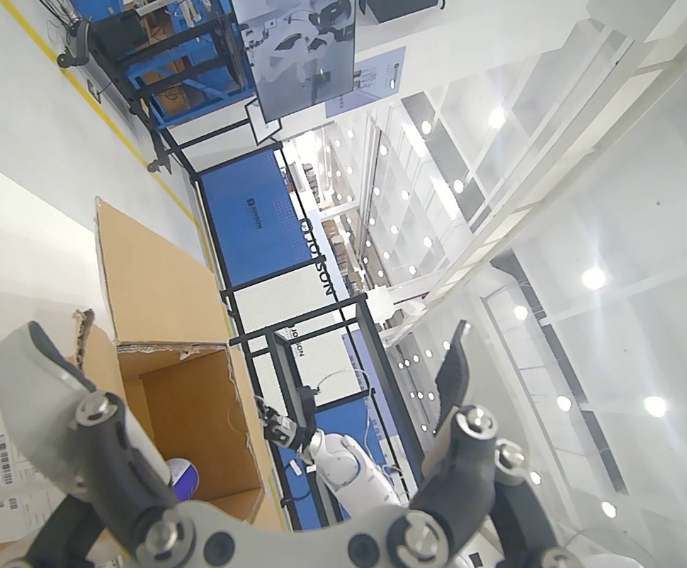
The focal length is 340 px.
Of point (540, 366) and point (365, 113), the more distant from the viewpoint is point (540, 366).
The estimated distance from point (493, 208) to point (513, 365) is 2.39 m.
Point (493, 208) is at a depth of 5.18 m.
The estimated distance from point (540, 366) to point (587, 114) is 3.43 m.
